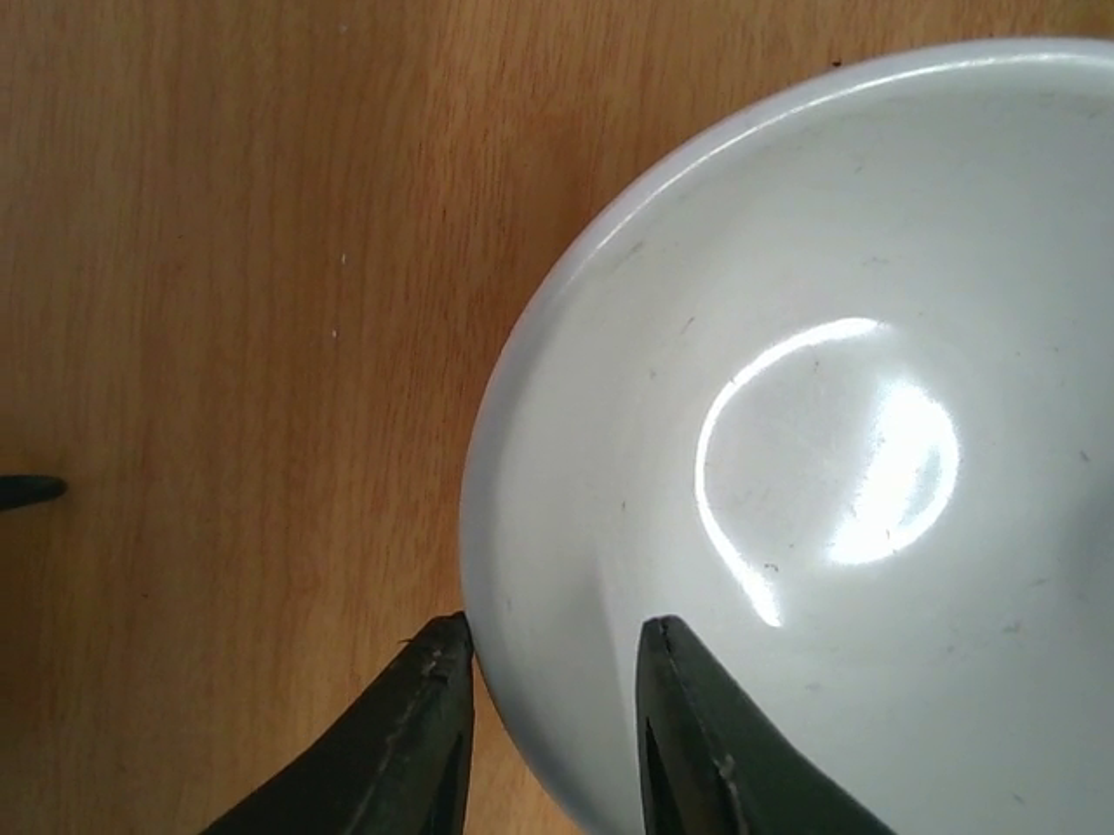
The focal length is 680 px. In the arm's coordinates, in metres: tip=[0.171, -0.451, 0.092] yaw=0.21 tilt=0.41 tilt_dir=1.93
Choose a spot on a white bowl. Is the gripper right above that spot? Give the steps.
White bowl: at (798, 409)
Spot straight below the gripper: (557, 644)
Gap right in the picture ≈ 0.044 m
Gap up in the picture ≈ 0.033 m
Picture right, in the arm's axes = (cos(yaw), sin(yaw)) = (cos(0.21), sin(0.21)) = (0.978, 0.208)
Picture up, in the arm's axes = (-sin(yaw), cos(yaw)) = (-0.208, 0.978)
Move = gap right × picture right + gap up × picture up = 0.044 × (0.978, 0.208) + 0.033 × (-0.208, 0.978) = (0.036, 0.041) m
New position = tip + move = (0.171, -0.451) + (0.036, 0.041) = (0.207, -0.410) m
Distance to move = √(0.036² + 0.041²) = 0.055 m
Lined up (within 0.02 m)? 0.055 ≥ 0.02, so no
